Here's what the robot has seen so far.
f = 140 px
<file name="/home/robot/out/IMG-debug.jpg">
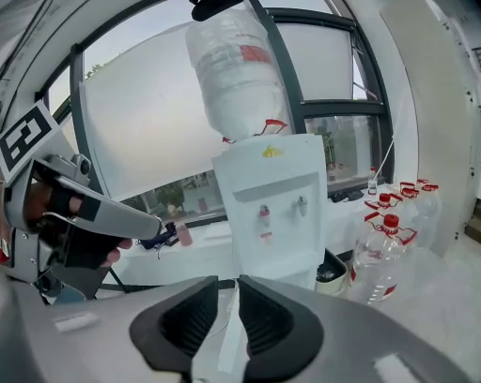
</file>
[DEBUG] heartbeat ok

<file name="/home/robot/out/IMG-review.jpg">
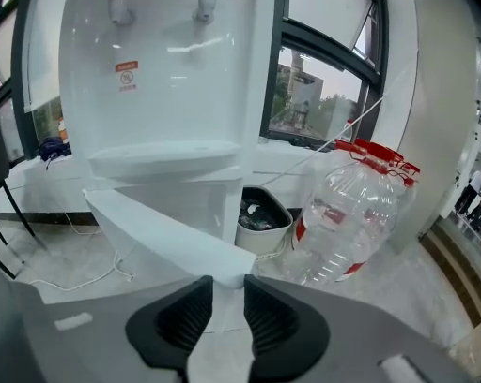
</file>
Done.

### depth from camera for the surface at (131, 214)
about 137 mm

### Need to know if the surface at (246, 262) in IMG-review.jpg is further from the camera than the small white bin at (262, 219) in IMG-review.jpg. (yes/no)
no

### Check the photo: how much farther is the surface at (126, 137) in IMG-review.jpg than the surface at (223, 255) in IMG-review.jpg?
about 55 mm

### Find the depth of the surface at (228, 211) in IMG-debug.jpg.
about 355 mm

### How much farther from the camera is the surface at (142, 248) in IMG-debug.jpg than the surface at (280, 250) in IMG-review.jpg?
354 mm

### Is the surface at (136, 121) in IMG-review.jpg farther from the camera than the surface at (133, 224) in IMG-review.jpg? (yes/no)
yes

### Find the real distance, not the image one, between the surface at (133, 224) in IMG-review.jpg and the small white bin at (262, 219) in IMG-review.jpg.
about 462 mm

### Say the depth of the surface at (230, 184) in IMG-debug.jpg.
about 335 mm

